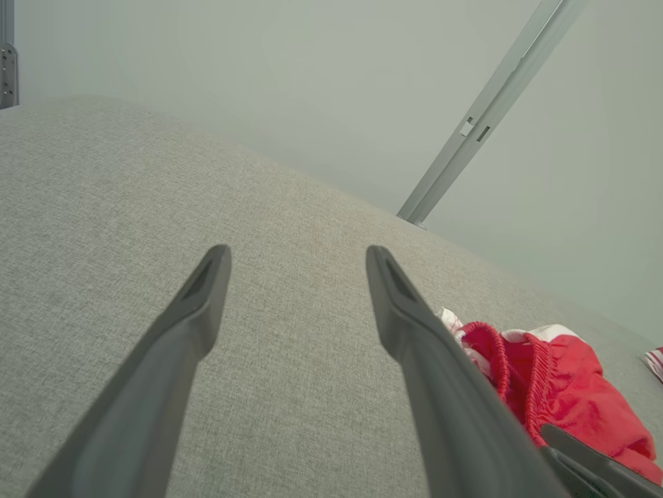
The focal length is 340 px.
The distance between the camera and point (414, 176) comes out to 800 mm.
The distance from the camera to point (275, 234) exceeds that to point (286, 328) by 73 mm.
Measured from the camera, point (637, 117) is 721 mm away.
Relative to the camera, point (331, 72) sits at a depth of 680 mm.
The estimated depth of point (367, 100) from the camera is 710 mm.
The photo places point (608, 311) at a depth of 994 mm.
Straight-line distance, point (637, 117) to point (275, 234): 824 mm.
